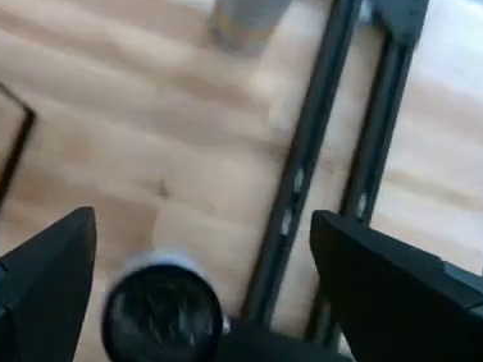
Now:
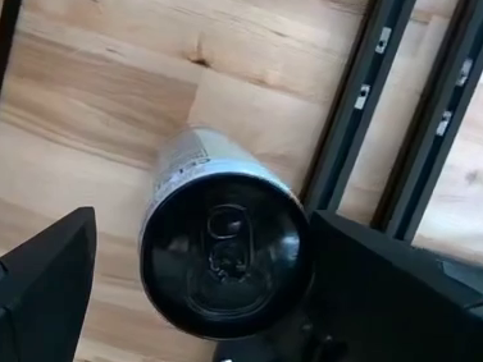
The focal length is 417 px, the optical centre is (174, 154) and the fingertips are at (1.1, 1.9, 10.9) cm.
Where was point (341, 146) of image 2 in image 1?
[272, 263]
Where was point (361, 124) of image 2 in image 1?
[286, 247]
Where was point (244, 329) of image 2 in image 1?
out of view
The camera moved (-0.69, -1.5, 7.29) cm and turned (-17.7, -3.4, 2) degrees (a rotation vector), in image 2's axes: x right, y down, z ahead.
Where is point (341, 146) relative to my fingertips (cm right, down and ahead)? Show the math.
Match in image 1: (272, 263)
Lens distortion: small
With the camera's turn undone = (272, 263) rotated by (17.7, 3.4, -2) degrees = (297, 129)
Parallax in x = 297 - 341 = -44 px
Pixels from centre = 297 - 174 = 123 px
Depth = (focal length · move right - pixels from centre · move ahead) / parallax = (417 · (-0.69) - 123 · 7.29) / (-44) = (-287.73 - 896.67) / (-44) = -1184.4 / (-44) = 26.9 cm
Right of the camera = (x - centre x) · depth / focal length = (341 - 174) · 26.9 / 417 = 10.8 cm
Down from the camera = (y - centre y) · depth / focal length = (146 - 154) · 26.9 / 417 = -0.5 cm
Offset = (right, down, depth) - fingertips = (10.8, -0.5, 26.9) - (1.1, 1.9, 10.9) = (9.7, -2.4, 16.0) cm
Would the fingertips close on that exact spot? no
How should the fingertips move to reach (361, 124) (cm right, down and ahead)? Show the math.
Match in image 1: (286, 247)
Lens distortion: small
With the camera's turn undone = (286, 247) rotated by (17.7, 3.4, -2) degrees = (312, 113)
Parallax in x = 312 - 361 = -49 px
Pixels from centre = 312 - 174 = 138 px
Depth = (focal length · move right - pixels from centre · move ahead) / parallax = (417 · (-0.69) - 138 · 7.29) / (-49) = (-287.73 - 1006.02) / (-49) = -1293.75 / (-49) = 26.4 cm
Right of the camera = (x - centre x) · depth / focal length = (361 - 174) · 26.4 / 417 = 11.8 cm
Down from the camera = (y - centre y) · depth / focal length = (124 - 154) · 26.4 / 417 = -1.9 cm
Offset = (right, down, depth) - fingertips = (11.8, -1.9, 26.4) - (1.1, 1.9, 10.9) = (10.7, -3.8, 15.5) cm
Would the fingertips close on that exact spot? no
